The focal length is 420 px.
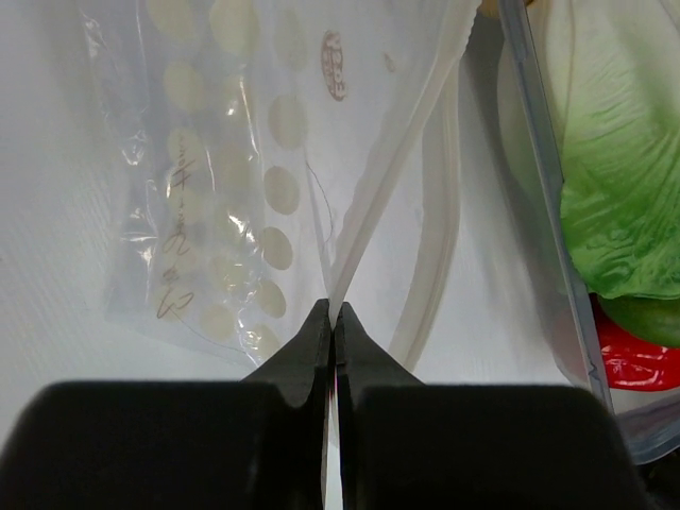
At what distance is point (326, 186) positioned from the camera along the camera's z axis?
0.253 m

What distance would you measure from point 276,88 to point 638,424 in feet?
1.549

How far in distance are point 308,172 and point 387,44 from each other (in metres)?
0.086

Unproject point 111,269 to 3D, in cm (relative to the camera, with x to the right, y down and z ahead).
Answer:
(-13.5, 0.6, 24.1)

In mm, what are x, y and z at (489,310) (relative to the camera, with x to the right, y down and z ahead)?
(115, 40, 323)

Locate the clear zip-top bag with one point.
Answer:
[228,202]

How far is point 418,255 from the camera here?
29.0cm

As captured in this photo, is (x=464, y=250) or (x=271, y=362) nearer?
(x=271, y=362)

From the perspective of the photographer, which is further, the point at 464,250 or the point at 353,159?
the point at 464,250

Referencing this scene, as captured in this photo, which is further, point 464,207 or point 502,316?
point 502,316

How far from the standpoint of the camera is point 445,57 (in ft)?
0.771

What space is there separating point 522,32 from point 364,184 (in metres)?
0.119

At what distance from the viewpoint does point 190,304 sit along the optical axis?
0.837 feet

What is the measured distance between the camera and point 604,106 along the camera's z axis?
0.186 metres

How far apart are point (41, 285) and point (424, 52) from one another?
10.13 inches

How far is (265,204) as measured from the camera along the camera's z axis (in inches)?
9.67

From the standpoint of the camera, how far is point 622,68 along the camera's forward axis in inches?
7.10

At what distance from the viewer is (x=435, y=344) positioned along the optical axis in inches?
12.58
